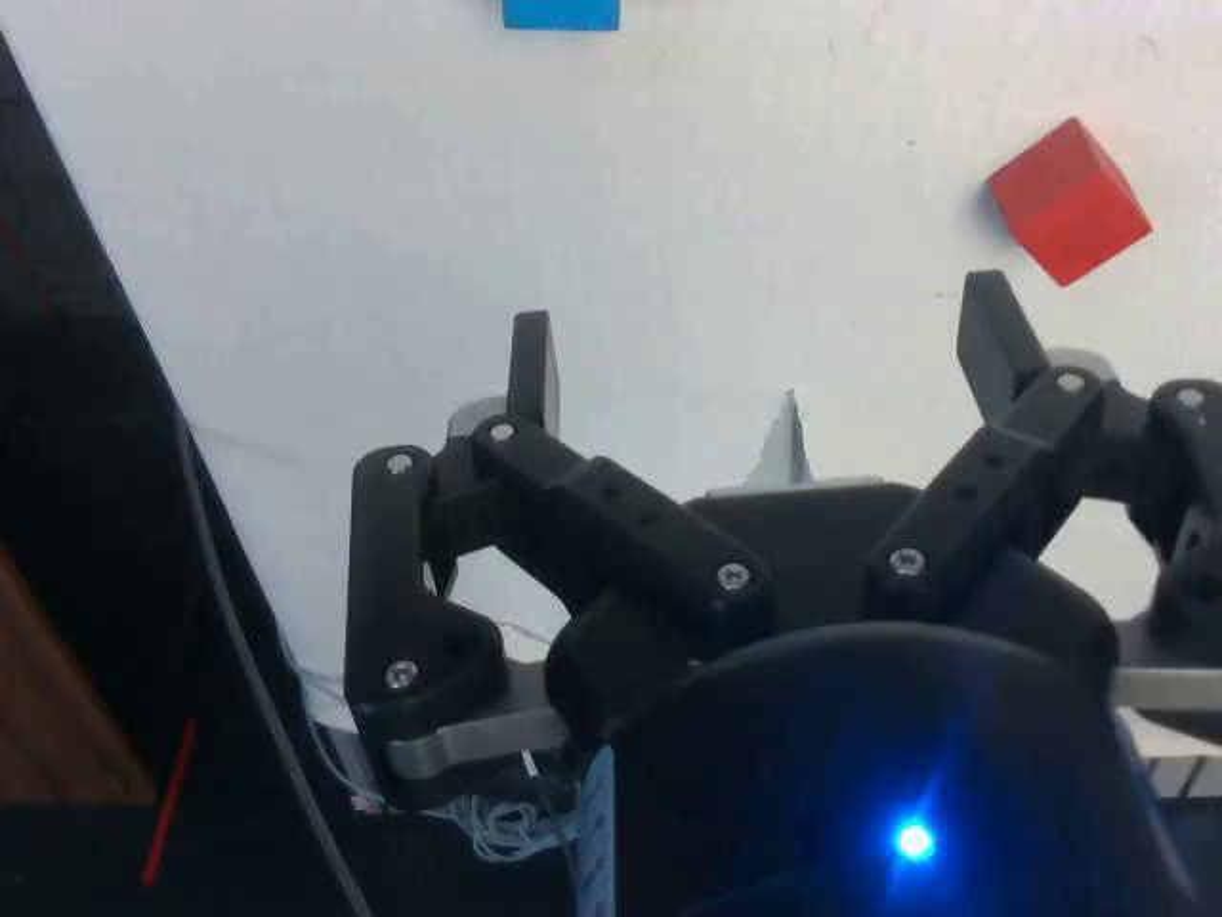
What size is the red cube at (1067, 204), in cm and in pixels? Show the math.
Actual span ≈ 6.6 cm
Endpoints: (1030, 148), (1104, 259)
Span in the image = √((1104 − 1030)² + (259 − 148)²) = 133 px
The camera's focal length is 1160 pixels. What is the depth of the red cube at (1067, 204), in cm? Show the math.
Distance = focal length × actual span / span in the image = 1160 × 6.6 / 133 = 57.6 cm
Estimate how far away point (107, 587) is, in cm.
147.4
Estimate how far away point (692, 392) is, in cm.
70.2
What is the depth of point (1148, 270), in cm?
63.2
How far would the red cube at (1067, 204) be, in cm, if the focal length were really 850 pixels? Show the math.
Distance = focal length × actual span / span in the image = 850 × 6.6 / 133 = 42.2 cm
